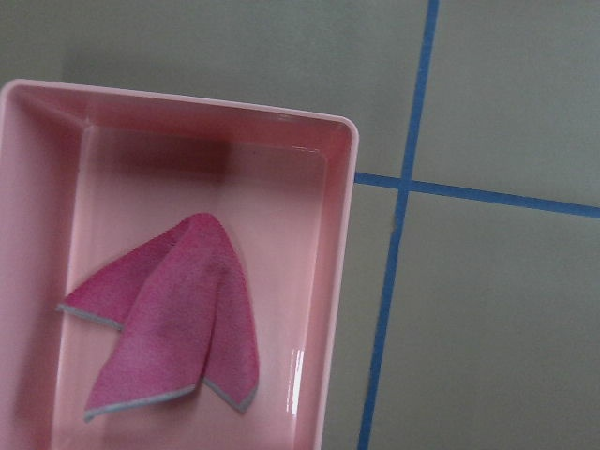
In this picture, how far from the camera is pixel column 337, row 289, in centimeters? 30.4 centimeters
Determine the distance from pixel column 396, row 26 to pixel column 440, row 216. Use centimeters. 18.2 centimeters
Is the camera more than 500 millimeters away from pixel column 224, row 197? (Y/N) N
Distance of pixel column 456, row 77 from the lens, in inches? 16.0 inches
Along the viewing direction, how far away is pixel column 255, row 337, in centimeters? 39.8 centimeters
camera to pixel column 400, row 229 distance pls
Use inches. 16.1 inches
